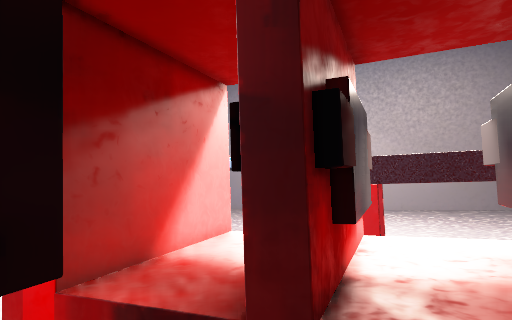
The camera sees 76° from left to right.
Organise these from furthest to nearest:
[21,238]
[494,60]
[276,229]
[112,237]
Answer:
[494,60], [112,237], [276,229], [21,238]

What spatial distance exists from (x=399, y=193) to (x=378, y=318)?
231.65 inches

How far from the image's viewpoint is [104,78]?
458 millimetres

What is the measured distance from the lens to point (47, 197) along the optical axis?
0.590 feet

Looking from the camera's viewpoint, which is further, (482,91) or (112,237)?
(482,91)

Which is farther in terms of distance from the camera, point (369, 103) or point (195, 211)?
point (369, 103)

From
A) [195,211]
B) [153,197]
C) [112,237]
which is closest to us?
[112,237]

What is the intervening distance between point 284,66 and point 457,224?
4352 mm

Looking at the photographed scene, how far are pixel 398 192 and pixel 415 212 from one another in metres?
0.563

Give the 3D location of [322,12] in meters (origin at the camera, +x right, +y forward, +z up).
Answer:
(0.075, 0.371, 0.166)

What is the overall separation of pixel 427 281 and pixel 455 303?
0.212 ft

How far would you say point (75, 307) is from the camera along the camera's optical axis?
1.190 ft

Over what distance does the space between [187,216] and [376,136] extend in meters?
5.706

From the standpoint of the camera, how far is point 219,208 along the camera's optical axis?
2.404 feet

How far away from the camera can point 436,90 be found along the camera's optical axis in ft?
18.002

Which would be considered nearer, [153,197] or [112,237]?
[112,237]

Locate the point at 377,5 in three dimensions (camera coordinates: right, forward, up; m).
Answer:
(0.164, 0.444, 0.209)

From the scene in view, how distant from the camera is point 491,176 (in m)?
1.232

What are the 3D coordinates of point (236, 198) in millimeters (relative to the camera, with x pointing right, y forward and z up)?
(-408, 6865, -805)

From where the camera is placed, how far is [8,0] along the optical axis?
0.167m

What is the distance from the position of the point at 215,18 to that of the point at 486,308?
0.456m

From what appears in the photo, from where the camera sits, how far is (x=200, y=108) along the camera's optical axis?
683 mm

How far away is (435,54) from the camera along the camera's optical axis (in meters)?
5.513
